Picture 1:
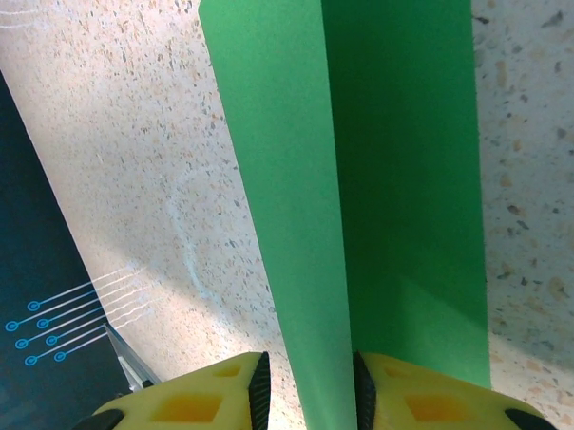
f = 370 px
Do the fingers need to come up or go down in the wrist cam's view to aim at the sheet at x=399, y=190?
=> The answer is up.
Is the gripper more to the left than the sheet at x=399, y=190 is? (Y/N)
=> Y.
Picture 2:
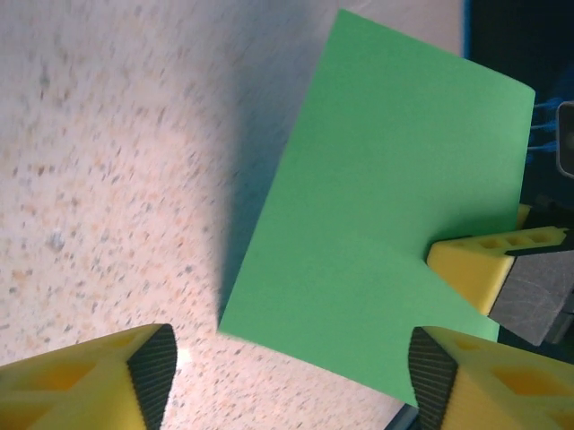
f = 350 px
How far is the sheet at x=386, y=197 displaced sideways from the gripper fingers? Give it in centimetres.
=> For the sheet at x=386, y=197: 5.1 cm to the right.
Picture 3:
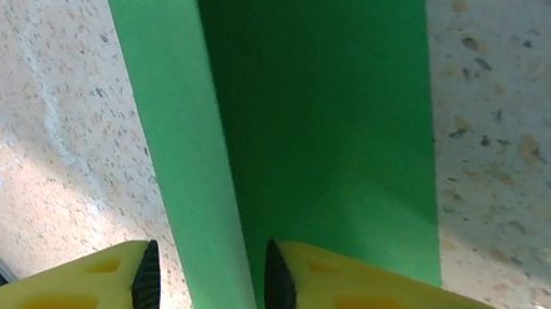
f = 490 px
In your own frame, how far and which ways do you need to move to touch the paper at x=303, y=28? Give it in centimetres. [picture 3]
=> To get to the paper at x=303, y=28: 1.5 cm to the right, 4.5 cm up and 0.8 cm forward.
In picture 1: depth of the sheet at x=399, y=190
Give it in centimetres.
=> Around 8.2 cm.
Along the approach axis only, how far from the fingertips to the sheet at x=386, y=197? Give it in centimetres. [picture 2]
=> Roughly 10.7 cm.
